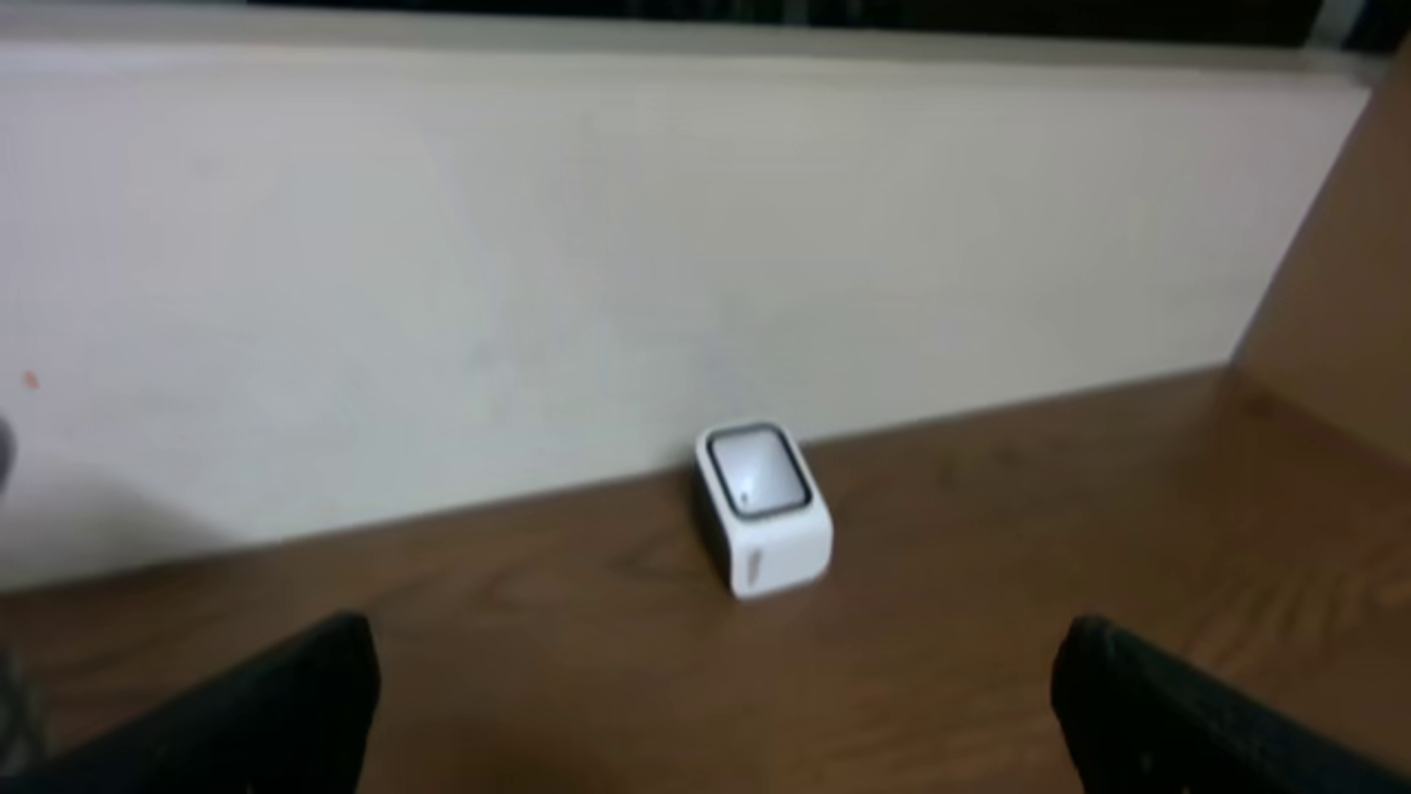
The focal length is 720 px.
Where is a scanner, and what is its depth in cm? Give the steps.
Location: (763, 512)
Endpoints: (751, 423), (779, 592)
Span in pixels = sqrt((779 - 751)**2 + (592 - 423)**2) = 171 px
True span ~ 14.1 cm
Depth = focal length * true span / span in pixels = 720 * 14.1 / 171 = 59.4 cm
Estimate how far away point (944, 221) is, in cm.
65.2
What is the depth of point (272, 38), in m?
0.41
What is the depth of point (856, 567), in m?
0.61
